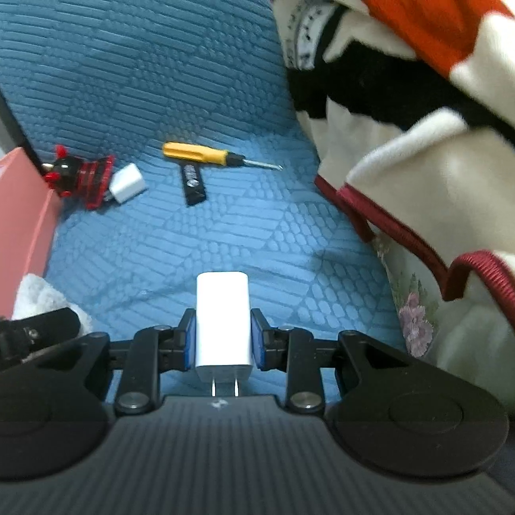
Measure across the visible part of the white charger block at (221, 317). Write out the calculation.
Real size ~ 5.4 cm
Edges: (221, 272), (223, 382)
Size in the image = sqrt((223 - 221)**2 + (382 - 272)**2) = 110 px
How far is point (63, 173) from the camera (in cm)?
32.4
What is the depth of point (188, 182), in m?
0.338
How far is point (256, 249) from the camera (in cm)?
26.3
